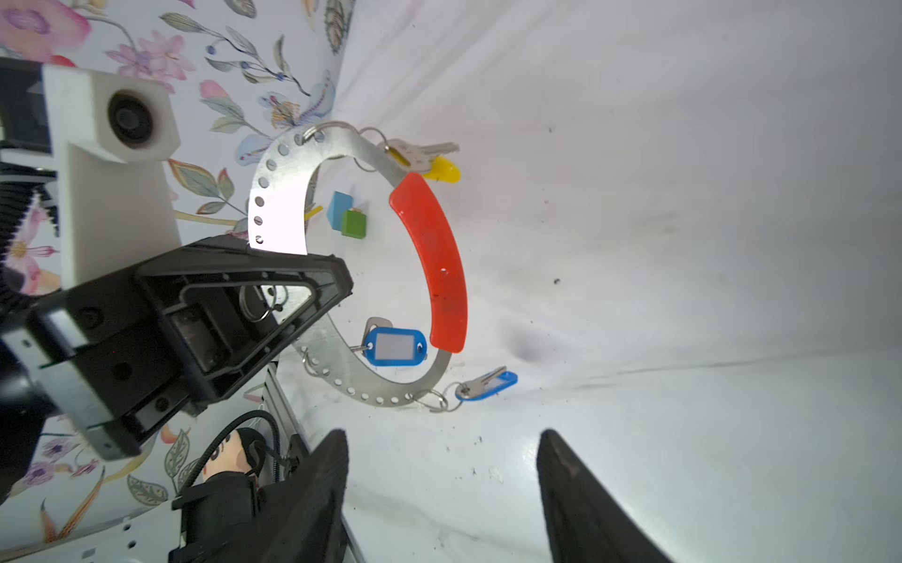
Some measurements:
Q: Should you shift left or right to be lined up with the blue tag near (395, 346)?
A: left
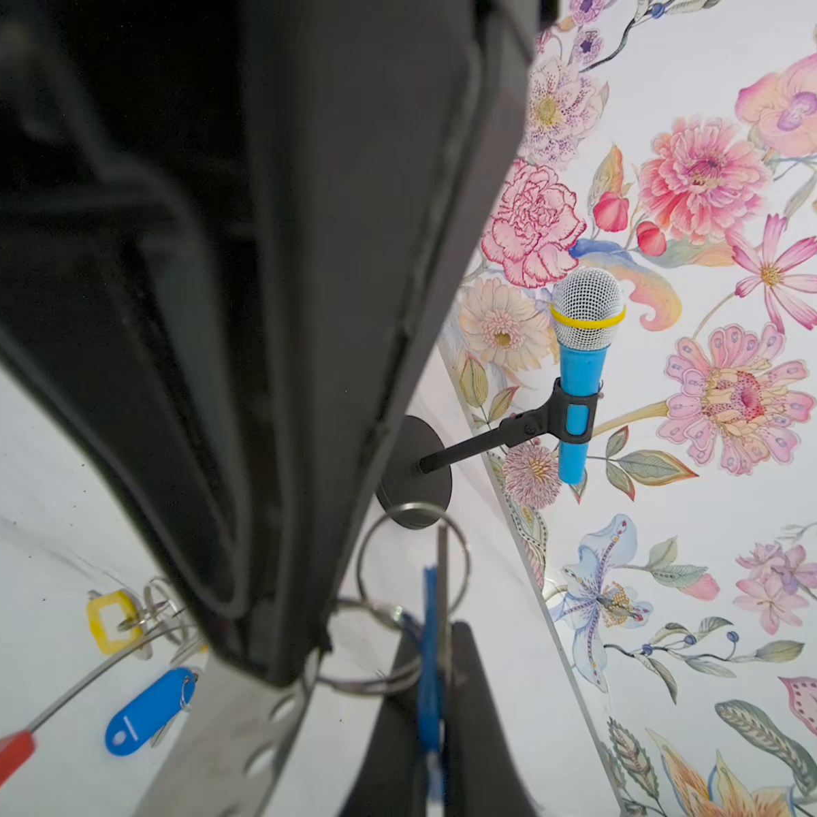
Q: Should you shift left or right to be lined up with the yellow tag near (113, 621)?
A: left
